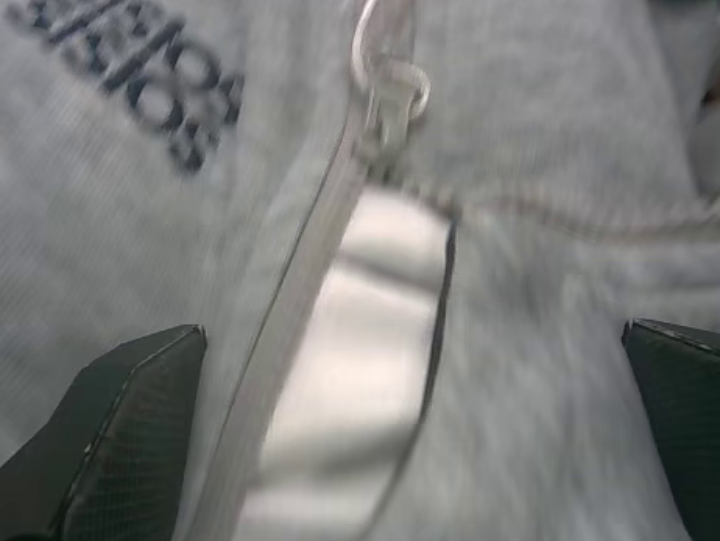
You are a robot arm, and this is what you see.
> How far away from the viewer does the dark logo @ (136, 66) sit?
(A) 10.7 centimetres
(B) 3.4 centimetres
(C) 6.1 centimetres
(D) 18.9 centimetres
A
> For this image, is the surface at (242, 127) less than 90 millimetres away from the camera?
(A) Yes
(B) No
B
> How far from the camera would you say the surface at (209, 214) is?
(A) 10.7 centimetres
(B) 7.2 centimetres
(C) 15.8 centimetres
A
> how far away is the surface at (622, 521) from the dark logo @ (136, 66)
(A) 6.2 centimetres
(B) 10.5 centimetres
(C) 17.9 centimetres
B
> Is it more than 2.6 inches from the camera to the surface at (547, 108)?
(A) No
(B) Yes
B
